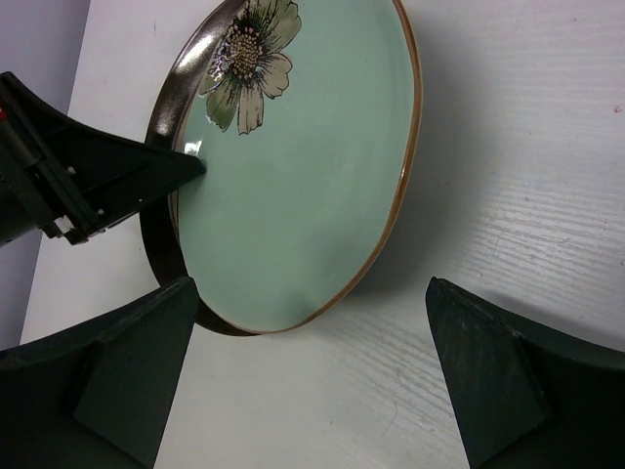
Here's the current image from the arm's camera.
Determine whether the tan-rimmed plate at [293, 166] or point [85, 280] is closer to the camera. Answer in a sentence. The nearer one is the tan-rimmed plate at [293, 166].
Does point [261, 443] or point [437, 219] sit farther from the camera? Answer in a sentence. The farther one is point [261, 443].
From where this photo was taken, how far away is point [259, 238]? Answer in a sentence. It's about 0.227 m away.
What's nearer the camera in this picture, point [447, 409] or point [97, 270]? Answer in a sentence. The nearer one is point [447, 409].
i need the depth for point [357, 163]
Tell me briefly. Around 0.184 m.
Determine the distance from point [259, 238] to the tan-rimmed plate at [293, 166]. Tell me briefly. Estimated: 0.047 m.
